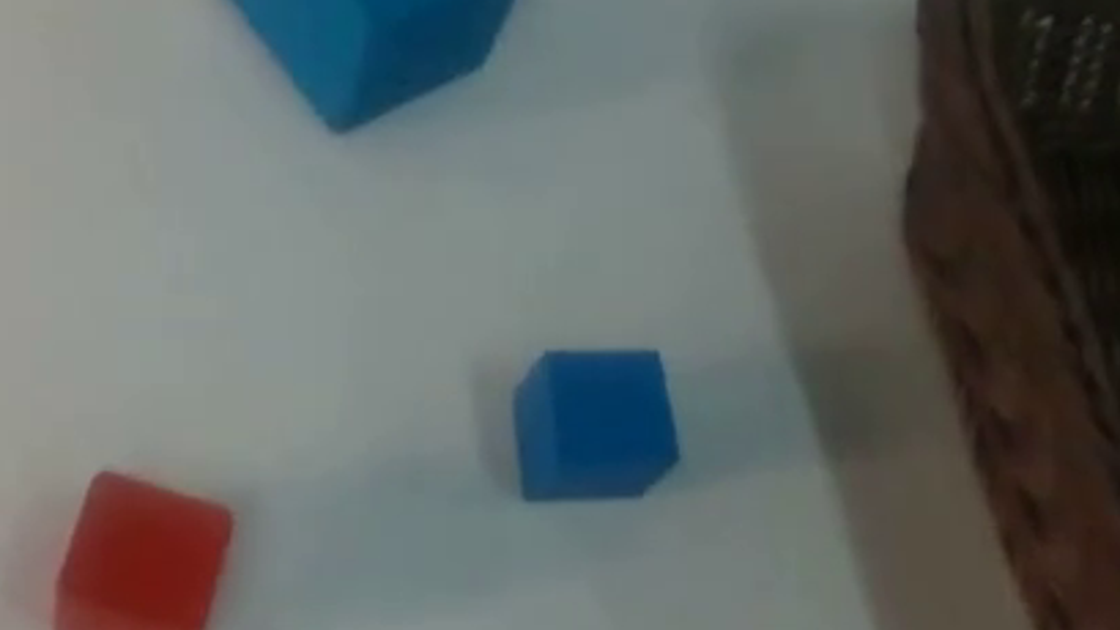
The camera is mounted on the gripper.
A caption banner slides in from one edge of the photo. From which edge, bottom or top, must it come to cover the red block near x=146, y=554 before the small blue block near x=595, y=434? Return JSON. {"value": "bottom"}
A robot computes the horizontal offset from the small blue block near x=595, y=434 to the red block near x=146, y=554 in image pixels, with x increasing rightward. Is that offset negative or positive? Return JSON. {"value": "negative"}
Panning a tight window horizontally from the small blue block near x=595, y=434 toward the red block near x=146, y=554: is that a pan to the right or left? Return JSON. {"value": "left"}
